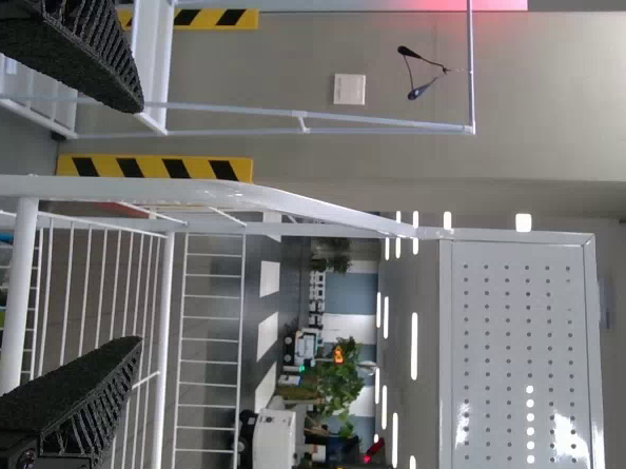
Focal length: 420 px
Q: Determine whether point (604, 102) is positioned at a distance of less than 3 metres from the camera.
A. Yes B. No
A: A
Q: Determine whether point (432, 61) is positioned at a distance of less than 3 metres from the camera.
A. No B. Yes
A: B
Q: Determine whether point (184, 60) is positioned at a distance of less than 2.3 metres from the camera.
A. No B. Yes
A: B
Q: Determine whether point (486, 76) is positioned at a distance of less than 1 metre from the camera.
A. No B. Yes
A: A
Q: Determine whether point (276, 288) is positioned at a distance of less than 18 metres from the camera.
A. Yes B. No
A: A
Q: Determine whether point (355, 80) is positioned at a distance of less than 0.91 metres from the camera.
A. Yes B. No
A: B
